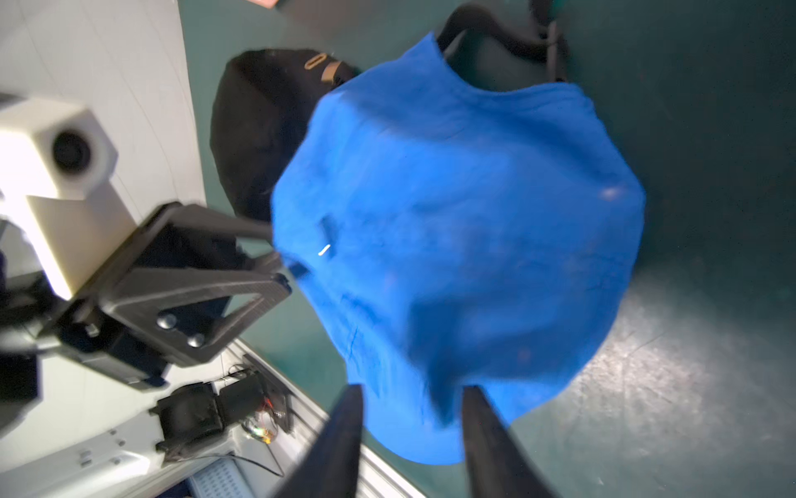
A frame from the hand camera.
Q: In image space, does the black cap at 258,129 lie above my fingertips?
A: Yes
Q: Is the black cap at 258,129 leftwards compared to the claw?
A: Yes
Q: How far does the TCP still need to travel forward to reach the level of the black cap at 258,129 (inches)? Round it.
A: 8 inches
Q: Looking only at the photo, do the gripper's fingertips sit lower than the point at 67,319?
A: Yes
